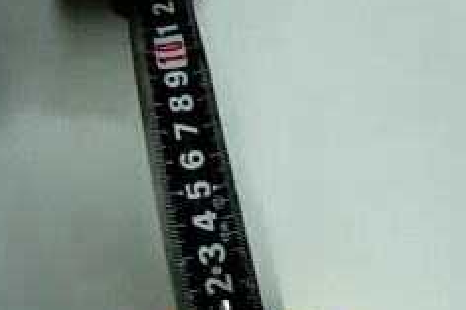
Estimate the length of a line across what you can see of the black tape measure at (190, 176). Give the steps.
Actual span: about 2.2 cm
Edges: (157, 184), (230, 168)
Span in pixels = sqrt((230 - 157)^2 + (184 - 168)^2) = 75 px
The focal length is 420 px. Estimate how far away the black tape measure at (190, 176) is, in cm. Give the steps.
Distance from the camera = focal length * actual span / span in pixels = 420 * 2.2 / 75 = 12.3 cm
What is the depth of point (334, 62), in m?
0.15
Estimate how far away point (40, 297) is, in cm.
12.8
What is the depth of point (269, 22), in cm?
15.9
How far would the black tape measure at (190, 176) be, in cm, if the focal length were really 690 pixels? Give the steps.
Distance from the camera = focal length * actual span / span in pixels = 690 * 2.2 / 75 = 20.2 cm
